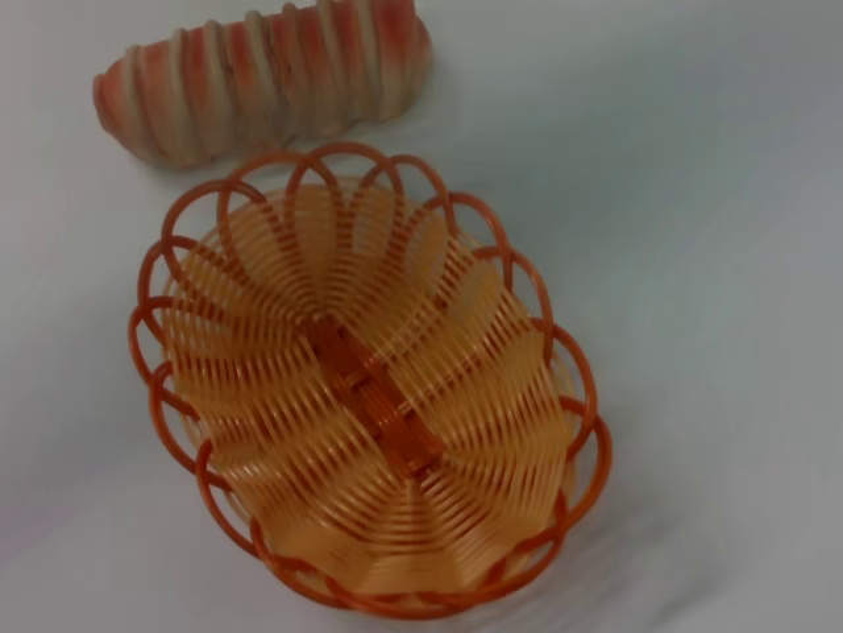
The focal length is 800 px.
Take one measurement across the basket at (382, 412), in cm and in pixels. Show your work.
Real size ≈ 12.1 cm
Edges: (197, 477), (543, 284)
Size in the image = √((543 - 197)² + (477 - 284)²) = 396 px
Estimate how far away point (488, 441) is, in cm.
25.8
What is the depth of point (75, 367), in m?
0.303
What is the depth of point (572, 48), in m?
0.372
